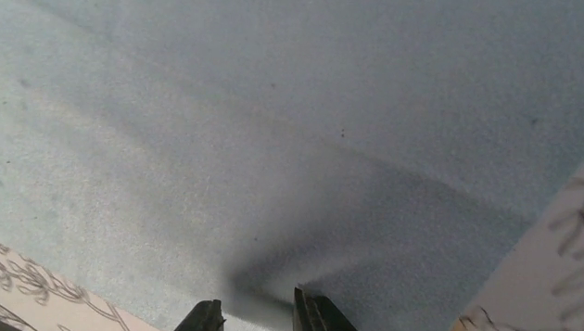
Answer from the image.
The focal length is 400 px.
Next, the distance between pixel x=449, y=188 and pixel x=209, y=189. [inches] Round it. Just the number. 2
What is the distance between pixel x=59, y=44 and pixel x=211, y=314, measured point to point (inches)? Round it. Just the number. 3
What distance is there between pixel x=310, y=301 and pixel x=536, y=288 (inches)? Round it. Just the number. 2
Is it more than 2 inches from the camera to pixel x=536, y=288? yep
